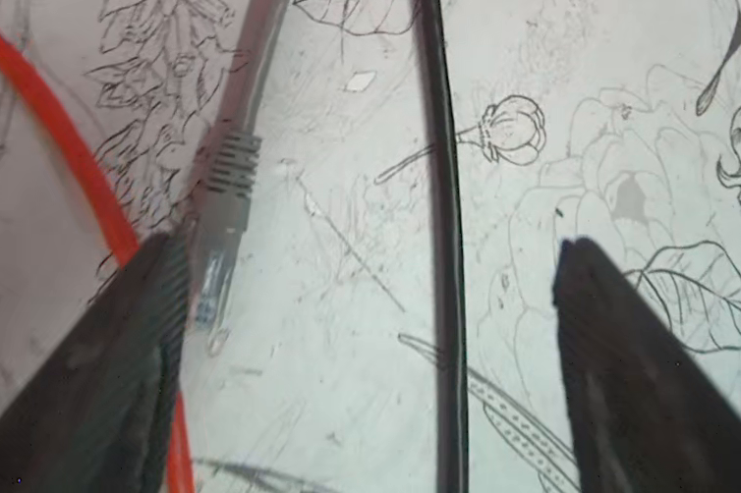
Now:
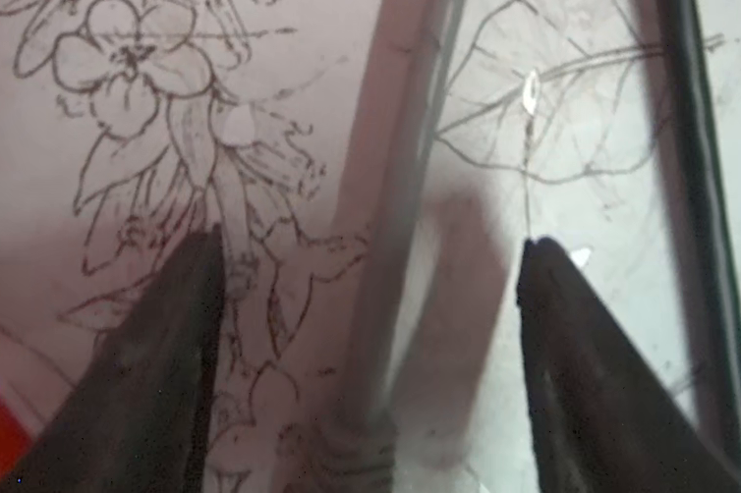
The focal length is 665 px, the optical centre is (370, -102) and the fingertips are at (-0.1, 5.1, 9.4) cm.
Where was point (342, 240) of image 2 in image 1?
[241, 51]
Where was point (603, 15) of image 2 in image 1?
out of view
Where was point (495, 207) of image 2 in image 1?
[325, 44]
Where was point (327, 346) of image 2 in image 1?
[226, 106]
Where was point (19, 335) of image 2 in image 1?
[61, 80]
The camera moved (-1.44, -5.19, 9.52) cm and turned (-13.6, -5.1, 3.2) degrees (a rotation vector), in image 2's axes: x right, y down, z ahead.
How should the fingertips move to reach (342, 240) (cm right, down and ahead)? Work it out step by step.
Match in image 1: (241, 51)
Lens distortion: small
With the camera's turn undone = (241, 51) rotated by (13.6, 5.1, -3.2) degrees = (308, -105)
Disparity in y = -105 - 240 = -345 px
Pixels from centre = -105 - (-102) = -3 px
Depth = (focal length * move down - pixels from centre * move ahead) / disparity = (665 * (-5.19) - (-3) * 9.52) / (-345) = (-3451.35 - (-28.56)) / (-345) = -3422.79 / (-345) = 9.9 cm
Right of the camera ~ -0.4 cm
Down from the camera ~ 4.8 cm
Offset = (right, down, depth) - fingertips = (-0.4, 4.8, 9.9) - (-0.1, 5.1, 9.4) = (-0.3, -0.3, 0.5) cm
Between the fingers? maybe
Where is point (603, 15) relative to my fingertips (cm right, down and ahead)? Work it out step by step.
Match in image 1: out of view, so can't triangulate
Depth by eye ~ 10.9 cm
Right of the camera = (x - centre x) * depth / focal length = (603 - 370) * 10.9 / 665 = 3.8 cm
Down from the camera = (y - centre y) * depth / focal length = (15 - (-102)) * 10.9 / 665 = 1.9 cm
Offset = (right, down, depth) - fingertips = (3.8, 1.9, 10.9) - (-0.1, 5.1, 9.4) = (3.9, -3.2, 1.5) cm
Between the fingers? no
